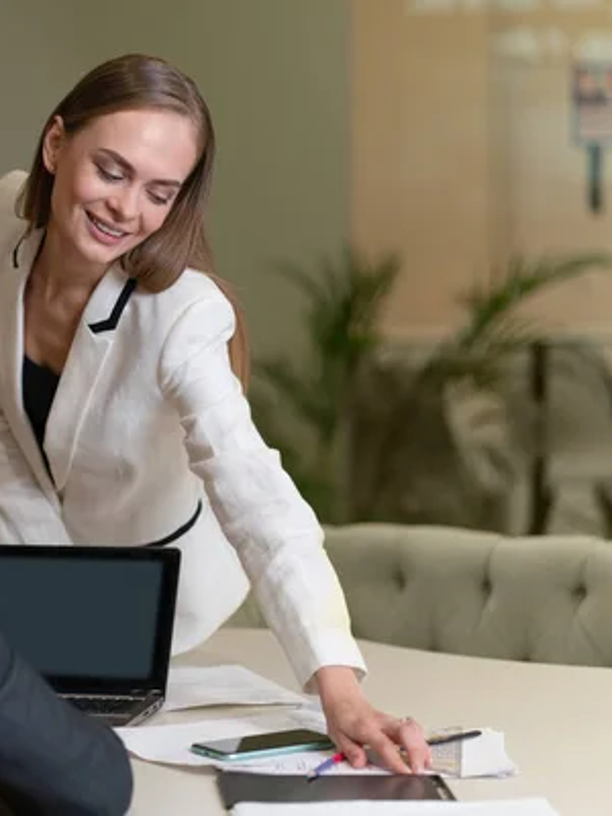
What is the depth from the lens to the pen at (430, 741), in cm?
353.7
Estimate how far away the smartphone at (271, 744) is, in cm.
363.4
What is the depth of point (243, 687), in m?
4.212
